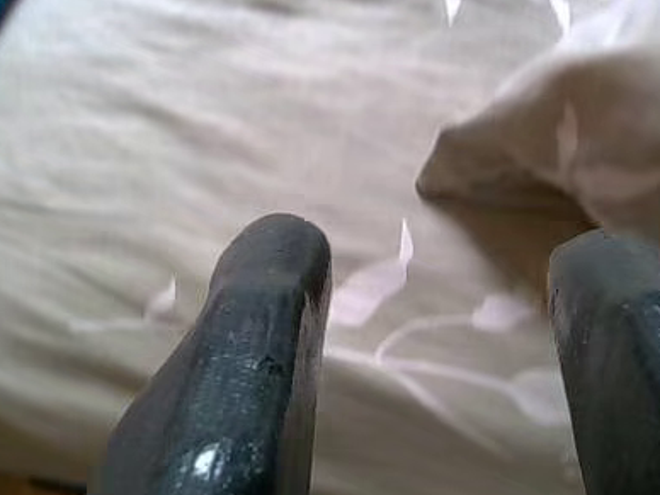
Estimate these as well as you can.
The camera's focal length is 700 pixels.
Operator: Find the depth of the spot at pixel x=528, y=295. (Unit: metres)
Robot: 0.276 metres
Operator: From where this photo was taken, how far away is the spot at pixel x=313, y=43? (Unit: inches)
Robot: 12.8 inches
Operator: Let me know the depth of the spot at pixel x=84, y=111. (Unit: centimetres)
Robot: 32.6 centimetres
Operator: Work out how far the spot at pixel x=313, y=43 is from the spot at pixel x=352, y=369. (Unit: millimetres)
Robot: 155 millimetres
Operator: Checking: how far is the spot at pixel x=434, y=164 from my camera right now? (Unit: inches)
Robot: 11.2 inches
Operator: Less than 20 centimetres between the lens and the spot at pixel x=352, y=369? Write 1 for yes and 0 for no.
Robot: 0
